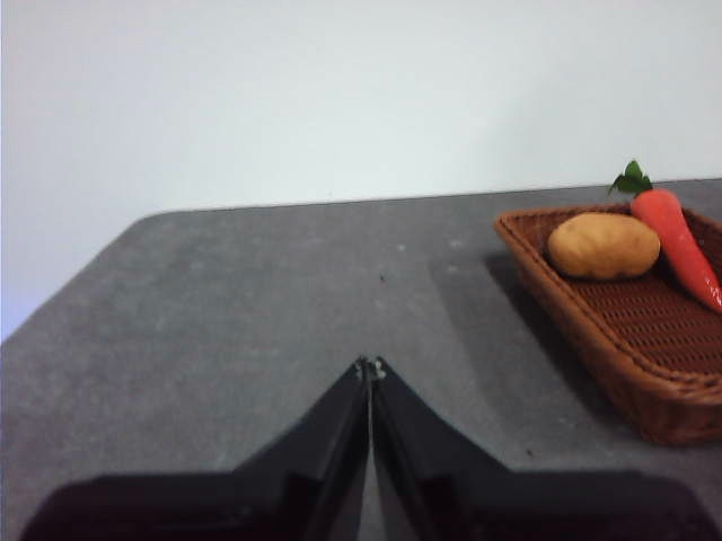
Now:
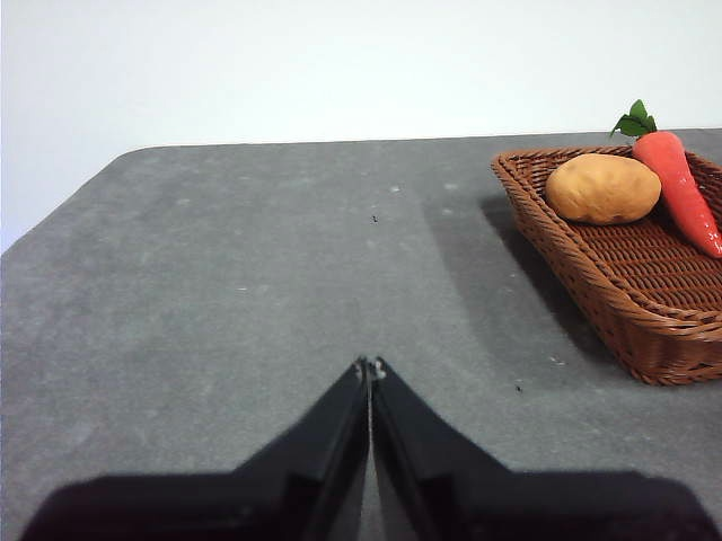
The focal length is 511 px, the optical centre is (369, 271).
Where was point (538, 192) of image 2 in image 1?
[540, 251]
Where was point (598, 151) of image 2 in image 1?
[597, 209]
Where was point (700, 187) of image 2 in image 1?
[698, 243]
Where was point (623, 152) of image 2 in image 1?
[621, 210]
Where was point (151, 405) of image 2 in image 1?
hidden
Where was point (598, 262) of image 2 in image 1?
[600, 324]
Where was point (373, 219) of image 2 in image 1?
[381, 278]
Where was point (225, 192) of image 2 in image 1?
[237, 255]
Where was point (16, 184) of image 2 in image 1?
[36, 250]
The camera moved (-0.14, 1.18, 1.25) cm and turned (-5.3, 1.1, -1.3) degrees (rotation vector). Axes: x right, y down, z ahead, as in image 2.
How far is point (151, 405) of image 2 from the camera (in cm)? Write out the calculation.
Match in image 1: hidden, so can't triangulate
Depth by eye ≈ 30.3 cm
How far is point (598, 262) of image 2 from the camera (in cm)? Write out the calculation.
Match in image 1: (600, 324)
Lens distortion: small
Without the rotation = (600, 324) rotated by (5.3, -1.1, 1.3) degrees = (586, 281)
Parallax in y = 281 − 262 = 19 px
Pixels from centre = 281 − 271 = 10 px
Depth = (focal length × move down − pixels from centre × move ahead) ÷ parallax = (511 × 1.18 − 10 × 1.25) ÷ 19 = (602.98 − 12.5) ÷ 19 = 590.48 ÷ 19 = 31.1 cm
